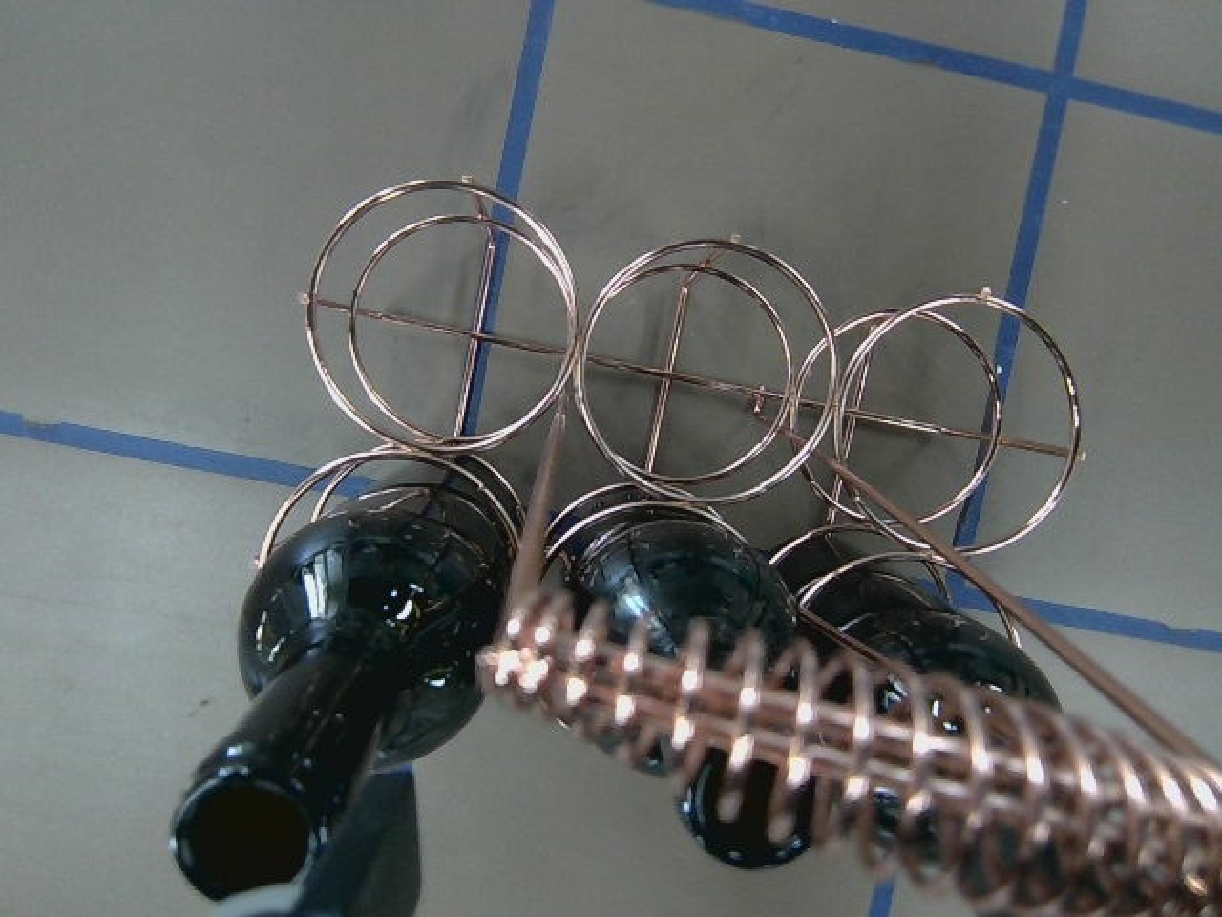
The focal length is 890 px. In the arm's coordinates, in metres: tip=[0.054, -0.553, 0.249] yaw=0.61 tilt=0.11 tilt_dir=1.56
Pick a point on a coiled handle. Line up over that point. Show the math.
Coiled handle: pixel (1058, 816)
Spot straight below the gripper: (608, 573)
Gap right in the picture ≈ 0.030 m
Gap up in the picture ≈ 0.022 m, ignoring height (the point only appears below the landing spot because of the viewpoint)
Picture right, in the arm's axes = (cos(yaw), sin(yaw)) = (cos(0.61), sin(0.61)) = (0.820, 0.573)
Picture up, in the arm's axes = (-sin(yaw), cos(yaw)) = (-0.573, 0.820)
Move = gap right × picture right + gap up × picture up = 0.030 × (0.820, 0.573) + 0.022 × (-0.573, 0.820) = (0.012, 0.035) m
Target = tip + move = (0.054, -0.553) + (0.012, 0.035) = (0.066, -0.518) m
Distance to move = √(0.012² + 0.035²) = 0.037 m
Lined up before the move (within 0.02 m)? 0.037 ≥ 0.02, so no
